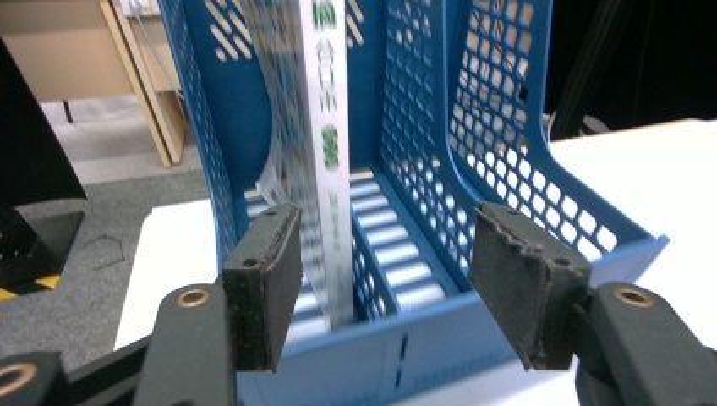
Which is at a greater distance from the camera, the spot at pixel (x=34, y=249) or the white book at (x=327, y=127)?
The spot at pixel (x=34, y=249)
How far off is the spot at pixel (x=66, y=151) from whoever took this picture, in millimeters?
About 1658 mm
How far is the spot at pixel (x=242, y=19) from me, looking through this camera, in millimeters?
About 301 mm
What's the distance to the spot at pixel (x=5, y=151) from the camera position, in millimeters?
About 1042 mm
